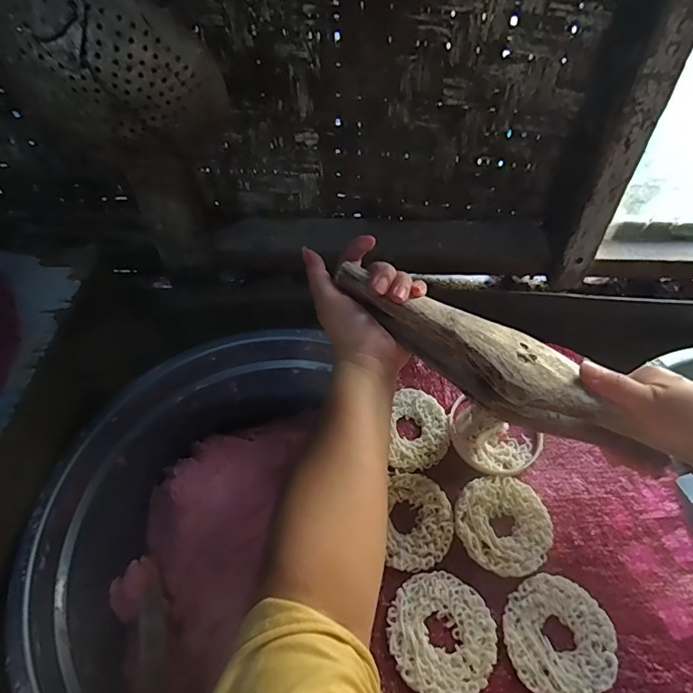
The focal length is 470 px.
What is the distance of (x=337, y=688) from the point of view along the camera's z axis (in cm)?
21.4

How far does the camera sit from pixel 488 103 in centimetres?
57.0

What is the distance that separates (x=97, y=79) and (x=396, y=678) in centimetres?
49.5

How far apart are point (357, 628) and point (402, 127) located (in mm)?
559

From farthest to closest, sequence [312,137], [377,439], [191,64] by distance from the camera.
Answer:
[312,137]
[191,64]
[377,439]

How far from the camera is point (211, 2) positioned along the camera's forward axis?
19.81 inches

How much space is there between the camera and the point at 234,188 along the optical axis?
2.246ft

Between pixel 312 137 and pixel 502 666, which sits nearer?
pixel 502 666

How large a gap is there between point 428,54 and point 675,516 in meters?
0.53

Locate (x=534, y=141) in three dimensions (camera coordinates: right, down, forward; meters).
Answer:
(0.242, -0.263, 0.600)

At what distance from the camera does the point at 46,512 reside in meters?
0.42

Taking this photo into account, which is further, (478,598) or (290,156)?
(290,156)

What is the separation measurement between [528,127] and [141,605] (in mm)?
684

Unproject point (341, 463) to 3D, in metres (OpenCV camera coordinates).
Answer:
(-0.003, 0.077, 0.312)

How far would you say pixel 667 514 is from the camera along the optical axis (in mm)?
403

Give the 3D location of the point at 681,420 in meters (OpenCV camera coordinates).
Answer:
(0.234, 0.052, 0.327)

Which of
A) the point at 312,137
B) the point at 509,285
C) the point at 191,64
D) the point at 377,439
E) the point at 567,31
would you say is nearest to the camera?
the point at 377,439

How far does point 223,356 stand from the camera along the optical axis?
53.0 cm

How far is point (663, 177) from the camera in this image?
94.2 centimetres

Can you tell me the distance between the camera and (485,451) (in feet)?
1.45

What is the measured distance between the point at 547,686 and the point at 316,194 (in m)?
0.61

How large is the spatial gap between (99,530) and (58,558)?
55mm
